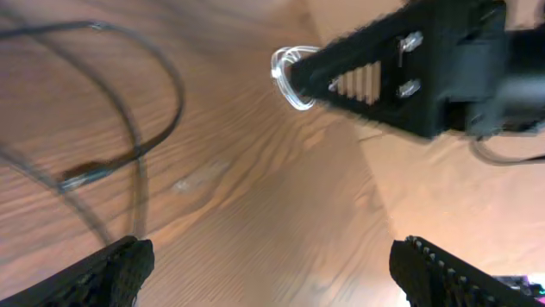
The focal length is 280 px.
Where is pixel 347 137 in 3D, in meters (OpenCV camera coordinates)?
(0.182, -0.039, 0.683)

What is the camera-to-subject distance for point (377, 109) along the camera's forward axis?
0.141 meters

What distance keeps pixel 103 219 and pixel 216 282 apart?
0.135 meters

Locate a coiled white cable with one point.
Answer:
(285, 82)

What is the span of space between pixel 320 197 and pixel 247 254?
20.9 cm

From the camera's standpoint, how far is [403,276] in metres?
0.100

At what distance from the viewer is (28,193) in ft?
0.665

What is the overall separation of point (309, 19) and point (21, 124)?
0.636 meters

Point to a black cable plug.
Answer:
(82, 178)

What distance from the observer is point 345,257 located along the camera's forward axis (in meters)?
0.527

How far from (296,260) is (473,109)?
0.340 metres

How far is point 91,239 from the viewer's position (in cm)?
22.6

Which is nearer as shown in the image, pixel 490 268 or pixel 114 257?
pixel 114 257

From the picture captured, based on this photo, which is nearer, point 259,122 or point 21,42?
point 21,42

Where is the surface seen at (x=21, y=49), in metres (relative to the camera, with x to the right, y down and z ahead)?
(-0.200, -0.083, 0.222)

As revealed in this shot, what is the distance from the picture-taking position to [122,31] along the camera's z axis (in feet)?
0.962

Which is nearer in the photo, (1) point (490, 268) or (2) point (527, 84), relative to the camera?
(2) point (527, 84)

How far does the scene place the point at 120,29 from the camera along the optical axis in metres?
0.293

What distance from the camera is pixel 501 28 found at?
12.6cm
